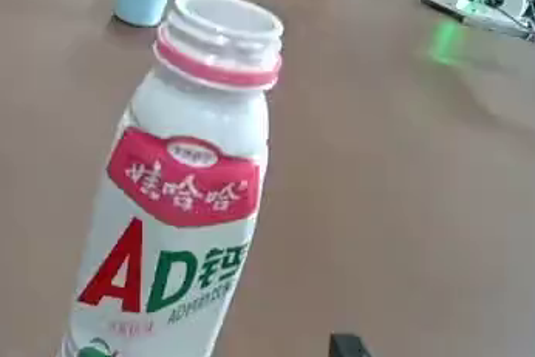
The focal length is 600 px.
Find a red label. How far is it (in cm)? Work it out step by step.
Location: (180, 178)
Edges: (110, 163), (257, 200)
Span in pixels = √((257 − 110)² + (200 − 163)²) = 152 px
Real span ≈ 5.1 cm
Depth = focal length × real span / span in pixels = 600 × 5.1 / 152 = 20.1 cm
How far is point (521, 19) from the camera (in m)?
1.223
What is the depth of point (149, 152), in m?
0.192
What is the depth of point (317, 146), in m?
0.567
